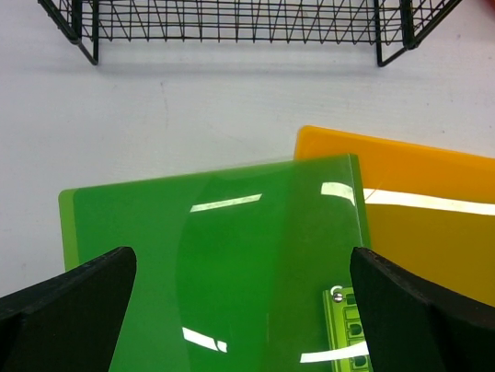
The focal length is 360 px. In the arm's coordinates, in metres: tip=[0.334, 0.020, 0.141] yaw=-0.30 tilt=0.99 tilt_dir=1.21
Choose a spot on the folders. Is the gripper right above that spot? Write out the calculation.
Folders: at (225, 256)
Going straight down, the gripper lands at: (234, 254)
Error right in the picture ~ -0.006 m
Error up in the picture ~ -0.002 m
Picture right, in the arm's axes = (cos(yaw), sin(yaw)) = (cos(-0.30), sin(-0.30)) = (0.955, -0.296)
Picture up, in the arm's axes = (-sin(yaw), cos(yaw)) = (0.296, 0.955)
Move = error right * picture right + error up * picture up = -0.006 * (0.955, -0.296) + (-0.002) * (0.296, 0.955) = (-0.006, 0.000) m
Target = tip + move = (0.334, 0.020) + (-0.006, 0.000) = (0.328, 0.020) m
Distance to move = sqrt((-0.006)**2 + 0.000**2) = 0.006 m
Lined up (within 0.02 m)? 0.006 < 0.02, so yes
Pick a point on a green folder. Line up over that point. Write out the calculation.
Green folder: at (235, 302)
Going straight down, the gripper lands at: (234, 254)
Error right in the picture ~ 0.001 m
Error up in the picture ~ -0.038 m
Picture right, in the arm's axes = (cos(yaw), sin(yaw)) = (cos(-0.30), sin(-0.30)) = (0.955, -0.296)
Picture up, in the arm's axes = (-sin(yaw), cos(yaw)) = (0.296, 0.955)
Move = error right * picture right + error up * picture up = 0.001 * (0.955, -0.296) + (-0.038) * (0.296, 0.955) = (-0.010, -0.037) m
Target = tip + move = (0.334, 0.020) + (-0.010, -0.037) = (0.324, -0.017) m
Distance to move = sqrt((-0.010)**2 + (-0.037)**2) = 0.038 m
Lined up before moving (within 0.02 m)? 0.038 >= 0.02, so no
